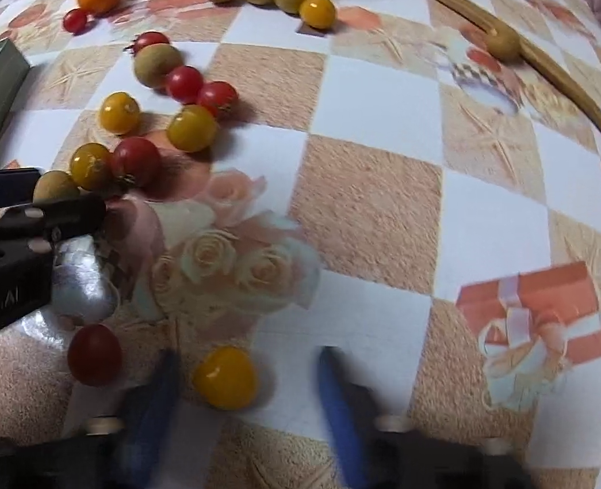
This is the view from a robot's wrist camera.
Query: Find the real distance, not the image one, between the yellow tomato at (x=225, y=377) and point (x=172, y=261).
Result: Going straight from the yellow tomato at (x=225, y=377) to point (x=172, y=261) covers 0.055 m.
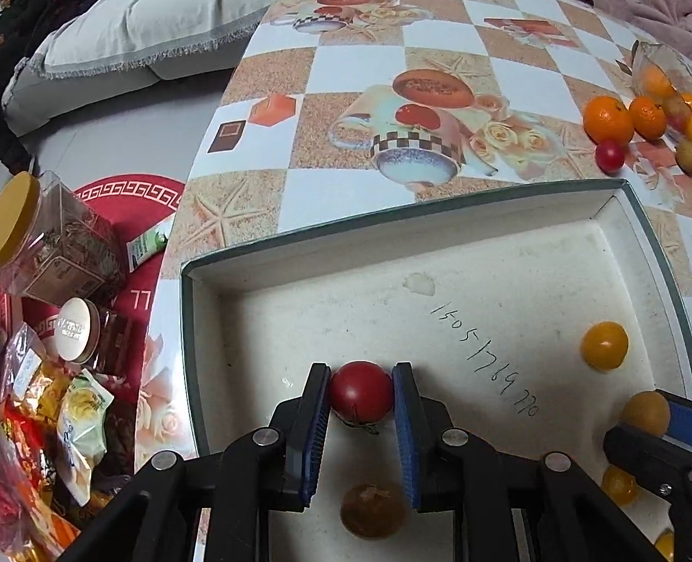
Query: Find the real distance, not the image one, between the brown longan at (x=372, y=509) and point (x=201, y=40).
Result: Going straight from the brown longan at (x=372, y=509) to point (x=201, y=40) covers 0.981 m.
